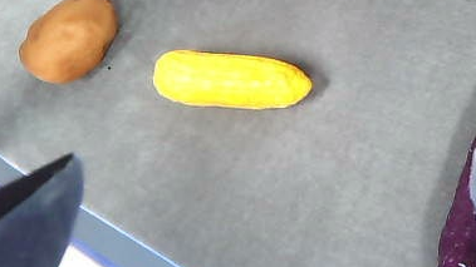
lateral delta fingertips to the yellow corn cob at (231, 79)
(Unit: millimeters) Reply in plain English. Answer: To line the gripper up with the yellow corn cob at (231, 79), it needs to move 39 millimeters left.
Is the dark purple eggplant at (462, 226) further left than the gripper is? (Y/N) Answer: N.
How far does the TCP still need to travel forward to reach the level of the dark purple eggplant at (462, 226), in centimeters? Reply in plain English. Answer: The axial distance from the jaws to the dark purple eggplant at (462, 226) is 15.5 centimeters.
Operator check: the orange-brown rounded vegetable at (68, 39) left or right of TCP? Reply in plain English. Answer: For alignment with the orange-brown rounded vegetable at (68, 39), the direction of travel is left.
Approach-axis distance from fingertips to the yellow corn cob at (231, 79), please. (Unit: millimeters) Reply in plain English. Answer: The approach depth from the fingertips to the yellow corn cob at (231, 79) is about 271 millimeters.
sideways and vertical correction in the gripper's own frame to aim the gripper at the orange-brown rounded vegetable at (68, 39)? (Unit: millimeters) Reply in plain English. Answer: To line the gripper up with the orange-brown rounded vegetable at (68, 39) in its own frame, it should move 188 millimeters left and 91 millimeters down.
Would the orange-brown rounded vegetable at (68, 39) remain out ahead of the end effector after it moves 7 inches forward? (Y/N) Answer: Y.
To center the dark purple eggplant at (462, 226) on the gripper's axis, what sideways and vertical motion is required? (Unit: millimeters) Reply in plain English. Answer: To line the gripper up with the dark purple eggplant at (462, 226) in its own frame, it should move 103 millimeters right and 137 millimeters down.
